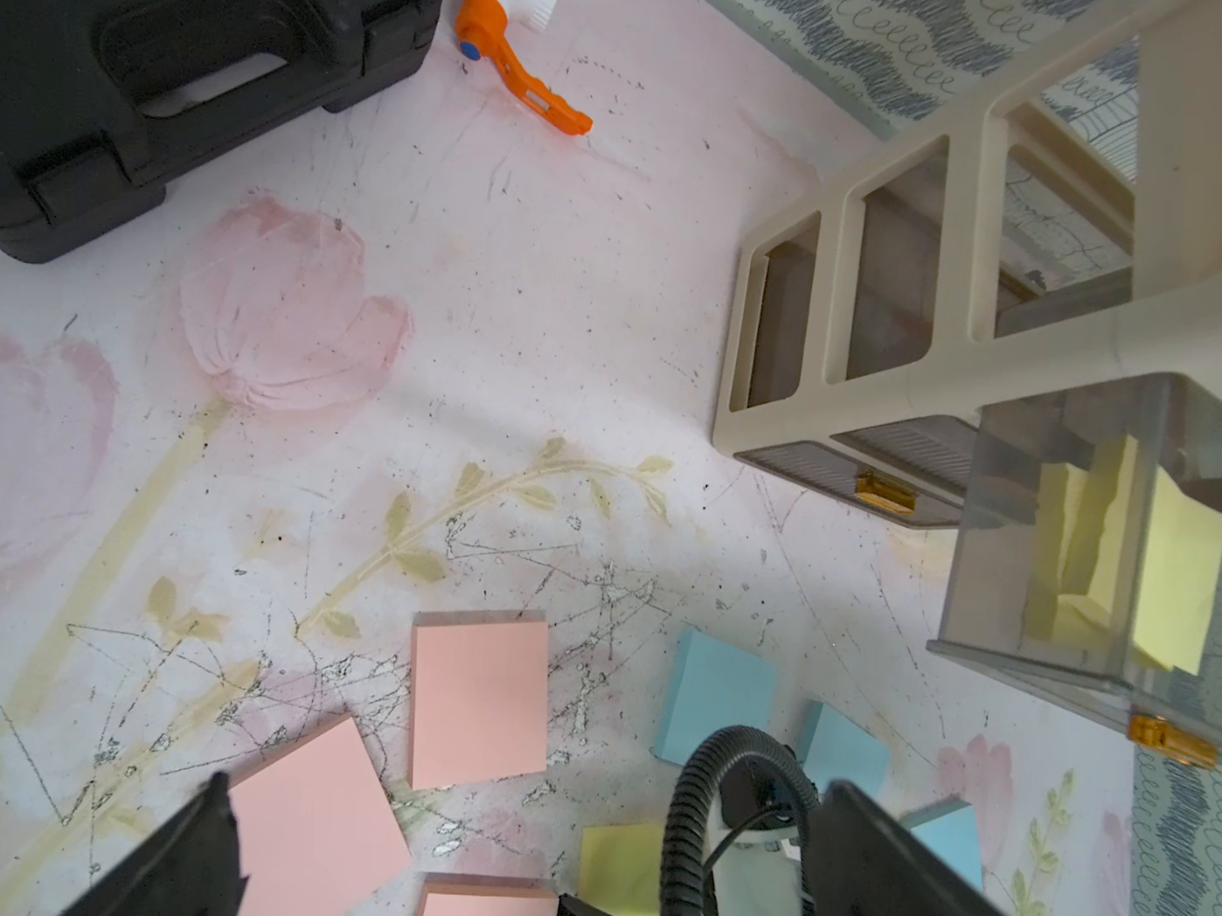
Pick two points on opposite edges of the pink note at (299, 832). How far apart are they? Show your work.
Real size ~ 7.7 cm
Opposite edges: (258, 771), (350, 908)
Size in pixels = sqrt((350 - 258)**2 + (908 - 771)**2) = 165 px
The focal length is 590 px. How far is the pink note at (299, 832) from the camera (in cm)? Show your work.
Distance = focal length * real size / size in pixels = 590 * 7.7 / 165 = 27.5 cm
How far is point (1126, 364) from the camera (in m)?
0.204
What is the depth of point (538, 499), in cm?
35.1
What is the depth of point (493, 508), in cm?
33.9
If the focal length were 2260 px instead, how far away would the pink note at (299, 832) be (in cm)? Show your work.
Distance = focal length * real size / size in pixels = 2260 * 7.7 / 165 = 105.5 cm
